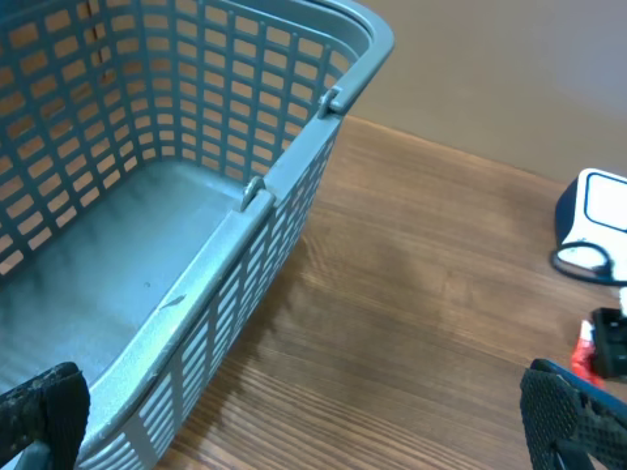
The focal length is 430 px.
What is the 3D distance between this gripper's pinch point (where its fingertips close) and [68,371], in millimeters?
50

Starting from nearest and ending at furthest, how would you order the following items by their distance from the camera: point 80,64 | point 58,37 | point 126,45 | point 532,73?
point 58,37
point 80,64
point 126,45
point 532,73

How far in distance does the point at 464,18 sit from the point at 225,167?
0.398 metres

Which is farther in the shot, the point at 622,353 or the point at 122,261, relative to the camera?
the point at 122,261

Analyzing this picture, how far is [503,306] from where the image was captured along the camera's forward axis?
536 mm

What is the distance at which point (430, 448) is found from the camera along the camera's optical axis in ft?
1.345

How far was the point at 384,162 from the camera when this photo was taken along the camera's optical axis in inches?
27.20

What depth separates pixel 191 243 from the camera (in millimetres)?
499

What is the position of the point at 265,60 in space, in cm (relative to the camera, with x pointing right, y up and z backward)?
(-5.0, 18.1, -43.8)

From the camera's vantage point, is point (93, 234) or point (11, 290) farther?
point (93, 234)

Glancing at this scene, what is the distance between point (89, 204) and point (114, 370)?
415 millimetres

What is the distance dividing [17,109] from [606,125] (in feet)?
2.485

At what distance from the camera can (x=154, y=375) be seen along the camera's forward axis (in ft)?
0.456

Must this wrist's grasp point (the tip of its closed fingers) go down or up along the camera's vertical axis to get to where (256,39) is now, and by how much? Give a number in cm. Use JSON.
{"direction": "up", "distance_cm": 23.1}

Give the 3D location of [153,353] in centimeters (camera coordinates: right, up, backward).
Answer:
(-5.4, -4.0, -14.1)

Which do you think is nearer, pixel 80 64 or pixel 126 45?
pixel 80 64

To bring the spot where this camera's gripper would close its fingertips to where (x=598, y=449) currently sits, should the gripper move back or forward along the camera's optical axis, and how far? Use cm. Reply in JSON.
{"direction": "back", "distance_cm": 2.7}

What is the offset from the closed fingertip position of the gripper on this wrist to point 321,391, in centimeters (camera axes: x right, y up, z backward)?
(1.1, -12.5, -33.6)

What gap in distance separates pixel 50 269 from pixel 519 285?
1.861 ft

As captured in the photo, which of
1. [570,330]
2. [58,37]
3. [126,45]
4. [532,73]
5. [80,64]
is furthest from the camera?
[532,73]

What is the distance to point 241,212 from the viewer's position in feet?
0.625

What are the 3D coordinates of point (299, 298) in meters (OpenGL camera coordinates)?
(-0.016, -0.075, -0.498)

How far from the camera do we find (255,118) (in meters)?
0.483

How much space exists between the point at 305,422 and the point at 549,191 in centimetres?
55.8

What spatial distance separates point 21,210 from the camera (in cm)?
42.2

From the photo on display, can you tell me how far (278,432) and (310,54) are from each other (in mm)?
365

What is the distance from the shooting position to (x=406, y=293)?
527 mm
